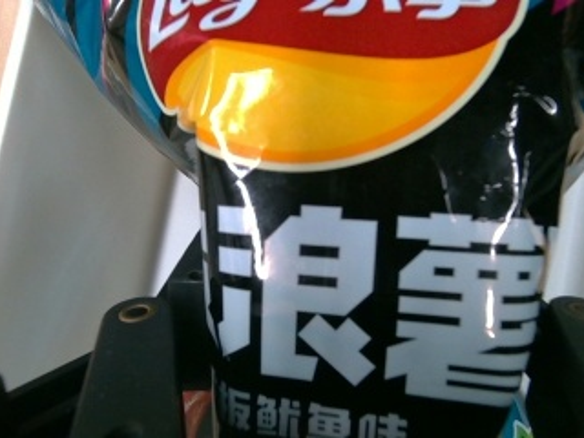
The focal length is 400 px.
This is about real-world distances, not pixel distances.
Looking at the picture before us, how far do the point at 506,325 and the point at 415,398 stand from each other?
0.02 meters

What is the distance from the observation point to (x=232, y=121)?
64 millimetres

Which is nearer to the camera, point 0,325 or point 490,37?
point 490,37

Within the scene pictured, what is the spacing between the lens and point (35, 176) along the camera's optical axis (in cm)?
14.1

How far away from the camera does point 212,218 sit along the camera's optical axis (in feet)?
0.22

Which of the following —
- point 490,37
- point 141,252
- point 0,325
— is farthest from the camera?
point 141,252

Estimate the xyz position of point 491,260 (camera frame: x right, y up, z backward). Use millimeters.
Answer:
(30, -6, -60)

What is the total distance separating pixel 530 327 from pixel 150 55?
7.8cm

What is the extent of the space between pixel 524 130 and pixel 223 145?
0.05 m

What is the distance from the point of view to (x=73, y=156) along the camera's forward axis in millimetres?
156

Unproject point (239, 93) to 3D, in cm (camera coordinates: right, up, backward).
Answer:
(-0.8, 2.0, -6.3)

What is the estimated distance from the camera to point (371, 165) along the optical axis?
61 mm

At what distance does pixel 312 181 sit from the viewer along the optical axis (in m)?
0.06

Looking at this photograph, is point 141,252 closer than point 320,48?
No

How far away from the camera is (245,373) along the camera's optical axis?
0.07 meters

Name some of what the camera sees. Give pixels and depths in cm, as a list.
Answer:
- bag (365, 183): 6.1 cm

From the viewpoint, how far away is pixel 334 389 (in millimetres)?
66
